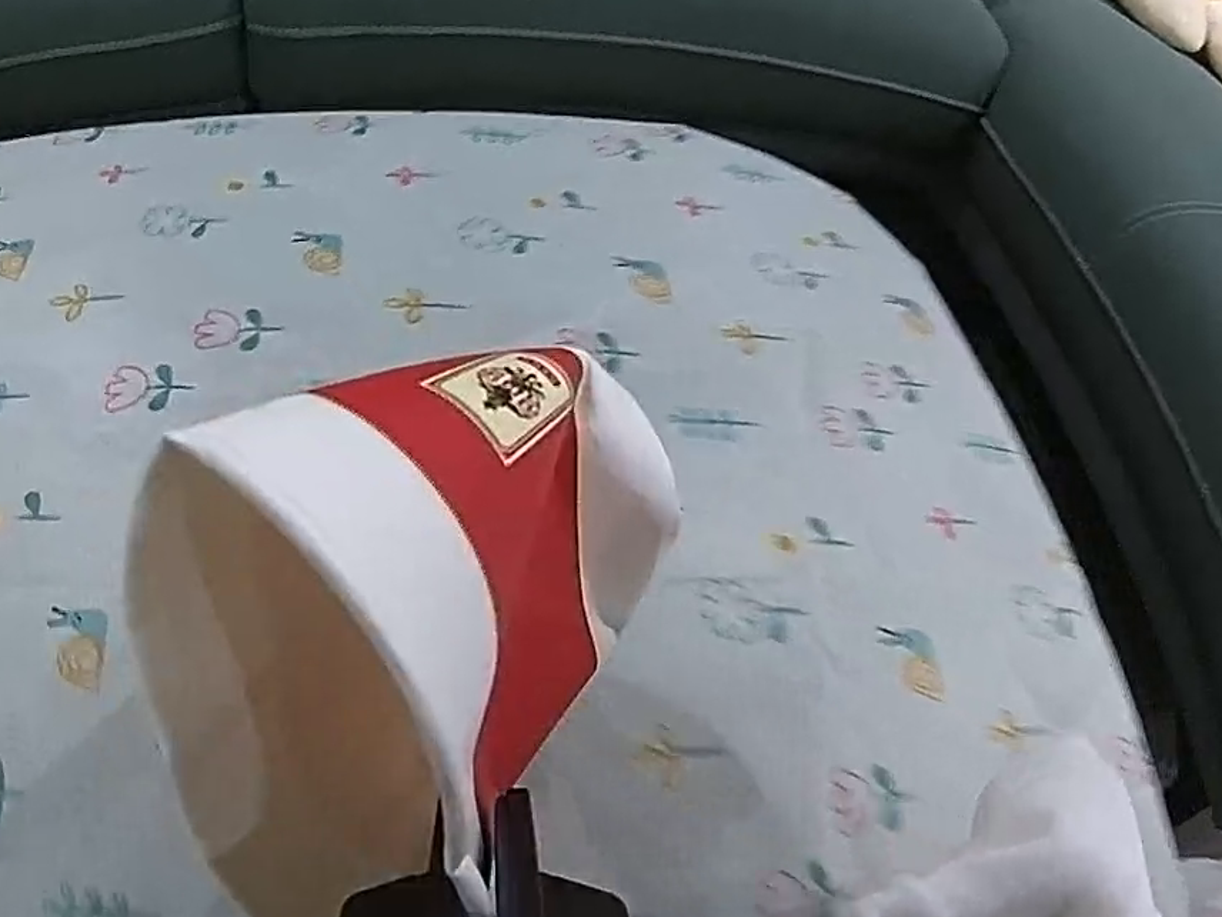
- To get the red-and-white paper cup to the horizontal middle of the wrist-camera image, which way does it need to be moved sideways?
- Right.
- Fingers open to 10 centimetres. Is the red-and-white paper cup too wide for them? Write 1 for yes and 0 for no.
- 0
